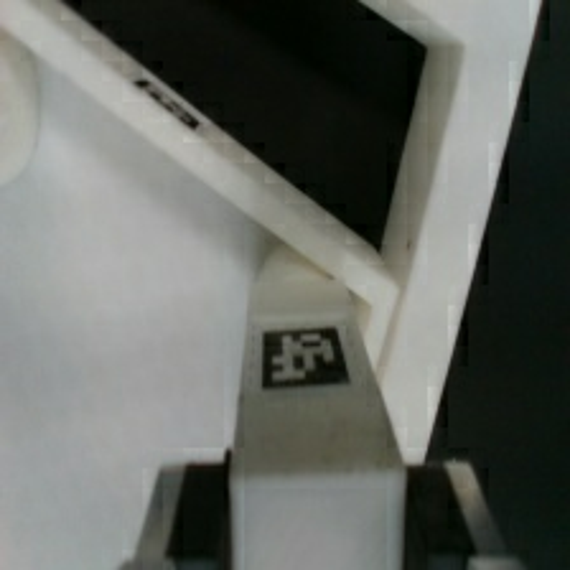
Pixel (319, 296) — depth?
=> 11.1 cm
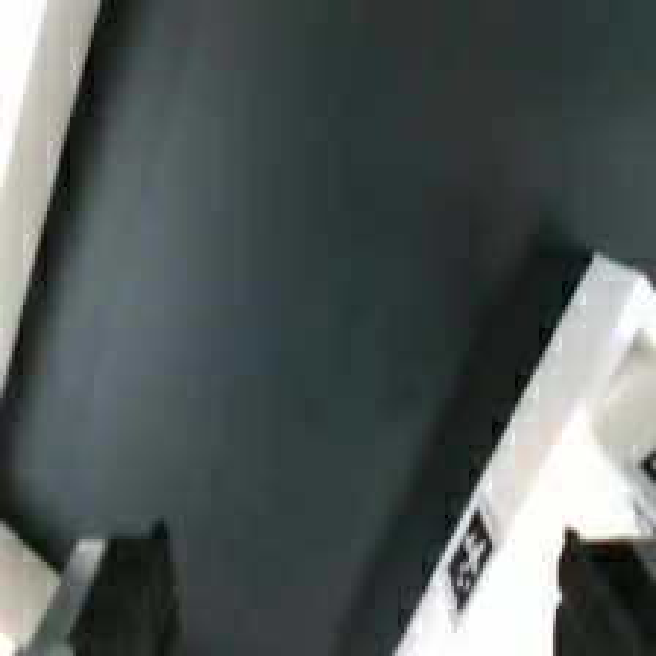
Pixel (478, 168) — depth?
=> 17.9 cm
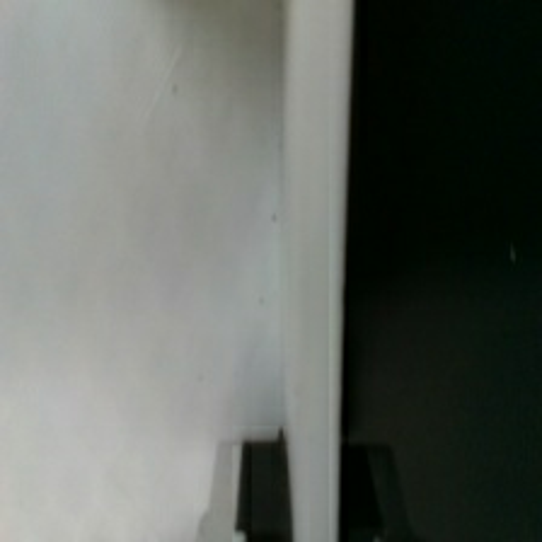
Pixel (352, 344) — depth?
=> 9.3 cm
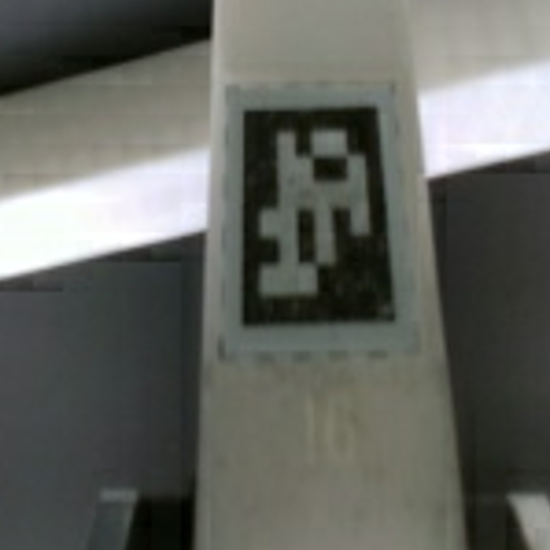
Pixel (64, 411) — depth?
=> 29.2 cm
